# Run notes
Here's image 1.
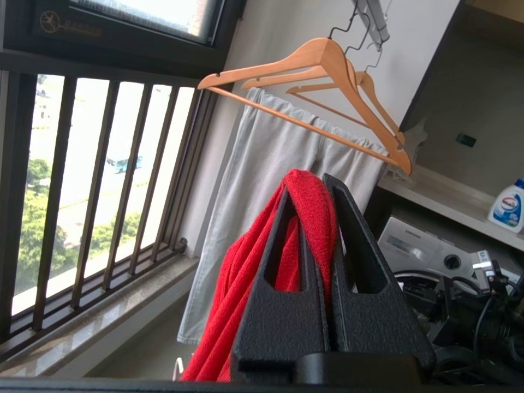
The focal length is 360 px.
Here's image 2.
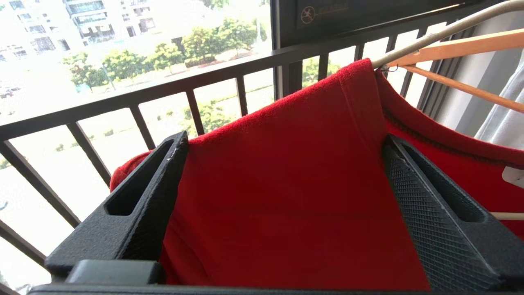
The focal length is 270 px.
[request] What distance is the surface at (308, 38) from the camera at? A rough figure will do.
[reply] It's 0.6 m away.
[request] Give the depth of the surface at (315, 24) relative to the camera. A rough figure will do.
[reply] I'd estimate 0.6 m.
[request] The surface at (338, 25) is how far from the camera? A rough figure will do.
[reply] Somewhere near 0.6 m.
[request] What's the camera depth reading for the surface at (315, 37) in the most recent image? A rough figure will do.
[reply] 0.6 m from the camera.
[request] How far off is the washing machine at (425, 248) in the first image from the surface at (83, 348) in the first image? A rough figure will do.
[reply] Roughly 1.3 m.
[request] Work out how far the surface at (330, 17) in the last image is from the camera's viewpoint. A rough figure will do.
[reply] 0.6 m or so.
